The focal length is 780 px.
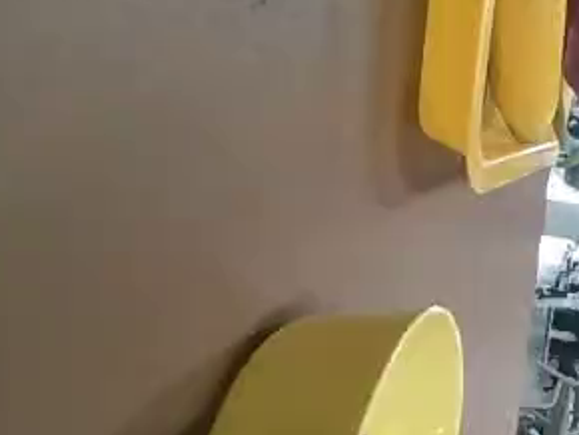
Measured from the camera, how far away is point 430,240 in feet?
1.221

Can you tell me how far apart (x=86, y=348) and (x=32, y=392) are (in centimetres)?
1.5

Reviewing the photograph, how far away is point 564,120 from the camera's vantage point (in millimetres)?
415

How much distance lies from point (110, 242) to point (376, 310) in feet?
0.557

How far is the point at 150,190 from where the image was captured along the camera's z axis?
176mm

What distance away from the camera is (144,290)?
179 millimetres

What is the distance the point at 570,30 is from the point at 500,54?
2.19 inches

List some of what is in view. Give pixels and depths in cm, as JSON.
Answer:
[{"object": "yellow bowl", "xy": [254, 416], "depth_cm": 20.0}]

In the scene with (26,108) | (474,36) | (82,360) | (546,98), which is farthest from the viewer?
(546,98)

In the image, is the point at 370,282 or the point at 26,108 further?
the point at 370,282

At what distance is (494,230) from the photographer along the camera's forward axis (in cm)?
50.0

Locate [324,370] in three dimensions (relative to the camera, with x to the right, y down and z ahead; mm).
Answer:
(9, 40, 200)

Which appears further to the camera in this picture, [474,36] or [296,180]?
[474,36]

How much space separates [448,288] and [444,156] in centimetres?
8.3

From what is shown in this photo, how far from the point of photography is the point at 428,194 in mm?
358

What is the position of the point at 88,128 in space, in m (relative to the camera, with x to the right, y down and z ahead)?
(-0.037, -0.017, 0.157)

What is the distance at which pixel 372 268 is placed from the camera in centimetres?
30.5

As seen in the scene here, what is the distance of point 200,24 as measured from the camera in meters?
0.184
